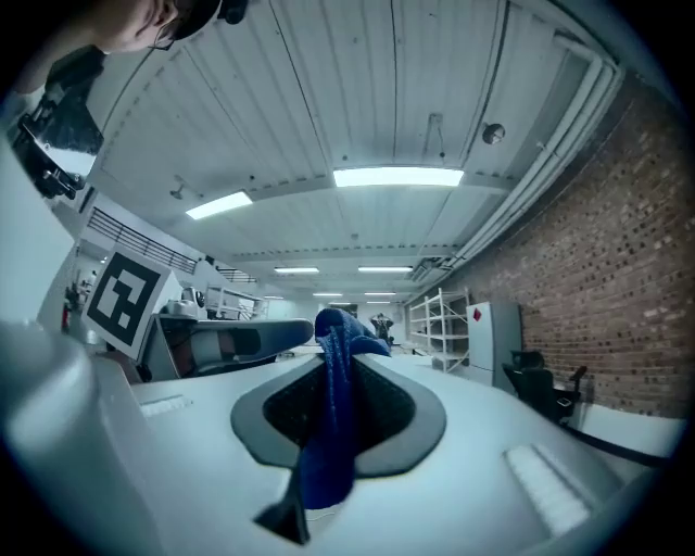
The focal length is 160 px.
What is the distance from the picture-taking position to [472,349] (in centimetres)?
177.3

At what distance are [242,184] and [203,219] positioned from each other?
1.440m

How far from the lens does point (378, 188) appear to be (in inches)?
73.49

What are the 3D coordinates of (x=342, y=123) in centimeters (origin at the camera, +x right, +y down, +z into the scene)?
(-2.3, -128.5, 112.7)

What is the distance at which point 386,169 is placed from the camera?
1.214m

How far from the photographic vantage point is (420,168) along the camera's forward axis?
1.160m

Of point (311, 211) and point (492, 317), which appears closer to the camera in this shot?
point (492, 317)

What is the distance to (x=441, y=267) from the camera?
3369mm

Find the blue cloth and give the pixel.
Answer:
(331, 413)

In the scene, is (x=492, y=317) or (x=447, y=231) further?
(x=447, y=231)

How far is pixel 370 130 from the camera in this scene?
118.3 centimetres

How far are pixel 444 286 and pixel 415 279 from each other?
83.2 centimetres

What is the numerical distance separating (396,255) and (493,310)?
2023mm

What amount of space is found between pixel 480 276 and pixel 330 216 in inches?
111.84

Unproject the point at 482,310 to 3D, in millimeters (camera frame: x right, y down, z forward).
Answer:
(1712, 477, 1662)

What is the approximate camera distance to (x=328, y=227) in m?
2.738

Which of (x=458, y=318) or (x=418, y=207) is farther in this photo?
(x=458, y=318)

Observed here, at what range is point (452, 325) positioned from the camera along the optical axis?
3.456 m
